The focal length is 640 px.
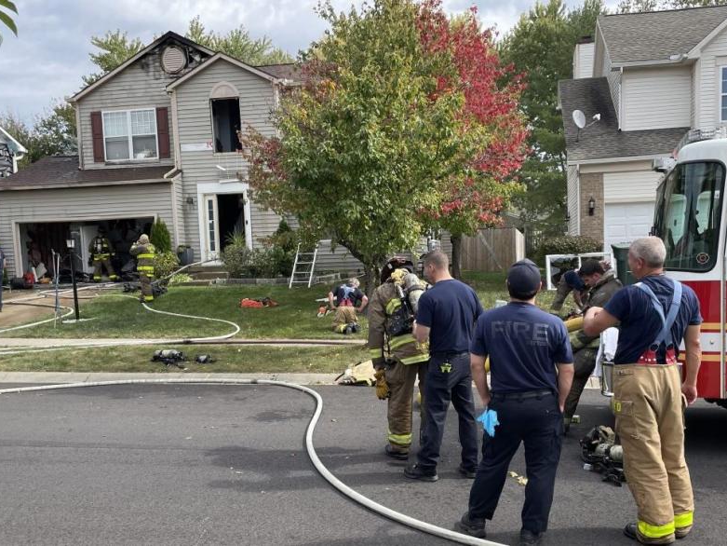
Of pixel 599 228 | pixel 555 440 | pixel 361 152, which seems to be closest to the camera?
pixel 555 440

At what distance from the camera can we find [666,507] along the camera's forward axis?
388 centimetres

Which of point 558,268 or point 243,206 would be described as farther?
point 243,206

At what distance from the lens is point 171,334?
471 inches

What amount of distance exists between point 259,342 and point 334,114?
3.92 meters

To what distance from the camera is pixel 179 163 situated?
20443 mm

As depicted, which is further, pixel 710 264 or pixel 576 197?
pixel 576 197

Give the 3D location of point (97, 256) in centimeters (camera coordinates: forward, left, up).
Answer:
(2109, 874, 54)

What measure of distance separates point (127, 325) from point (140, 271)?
2897mm

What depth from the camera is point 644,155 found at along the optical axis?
18.2 meters

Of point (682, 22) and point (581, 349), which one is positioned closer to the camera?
point (581, 349)

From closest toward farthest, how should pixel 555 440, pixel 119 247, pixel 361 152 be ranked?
1. pixel 555 440
2. pixel 361 152
3. pixel 119 247

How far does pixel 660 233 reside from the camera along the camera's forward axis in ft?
19.0

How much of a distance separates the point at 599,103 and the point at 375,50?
462 inches

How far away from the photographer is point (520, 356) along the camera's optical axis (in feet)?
12.5

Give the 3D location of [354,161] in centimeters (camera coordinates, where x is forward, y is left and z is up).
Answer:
(925, 14, 160)

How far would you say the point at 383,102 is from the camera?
31.7 ft

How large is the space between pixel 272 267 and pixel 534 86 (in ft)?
68.7

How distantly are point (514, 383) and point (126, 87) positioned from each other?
67.2 ft

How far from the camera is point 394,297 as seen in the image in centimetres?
543

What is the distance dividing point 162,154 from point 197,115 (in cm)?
188

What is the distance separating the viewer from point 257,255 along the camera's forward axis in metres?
18.6

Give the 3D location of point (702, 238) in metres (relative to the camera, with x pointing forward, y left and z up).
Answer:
(5.22, -2.74, 0.28)
